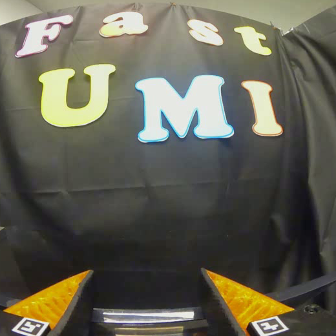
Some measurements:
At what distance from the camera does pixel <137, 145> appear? about 78.5 cm
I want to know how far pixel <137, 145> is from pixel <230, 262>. about 68.3 cm
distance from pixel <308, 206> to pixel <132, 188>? about 70.9 cm
